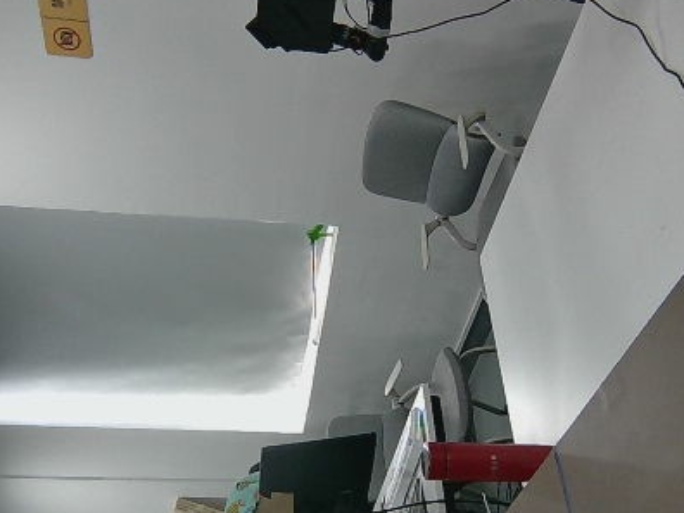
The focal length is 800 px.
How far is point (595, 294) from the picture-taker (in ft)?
4.08

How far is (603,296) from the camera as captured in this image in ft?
3.99

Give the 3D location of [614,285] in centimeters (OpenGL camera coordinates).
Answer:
(40.7, -4.4, -118.7)

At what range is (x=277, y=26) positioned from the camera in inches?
50.18

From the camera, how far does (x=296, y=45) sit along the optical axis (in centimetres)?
129.9

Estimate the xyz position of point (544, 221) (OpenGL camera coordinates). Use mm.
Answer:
(374, 63, -1470)

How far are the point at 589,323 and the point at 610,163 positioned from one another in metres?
0.25

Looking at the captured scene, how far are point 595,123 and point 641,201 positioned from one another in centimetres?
21.5

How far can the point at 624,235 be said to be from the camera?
1162 millimetres

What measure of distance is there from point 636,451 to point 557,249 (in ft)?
1.89

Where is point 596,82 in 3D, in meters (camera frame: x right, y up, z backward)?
(0.409, 0.279, -1.294)

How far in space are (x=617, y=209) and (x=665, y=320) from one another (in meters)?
0.38

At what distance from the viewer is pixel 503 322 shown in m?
1.66

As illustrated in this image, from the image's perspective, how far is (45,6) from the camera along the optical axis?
2.69m

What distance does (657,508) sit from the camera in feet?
2.73

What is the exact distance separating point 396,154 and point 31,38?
4.249 ft

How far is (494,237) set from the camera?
1.76m

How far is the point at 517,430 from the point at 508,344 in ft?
0.60
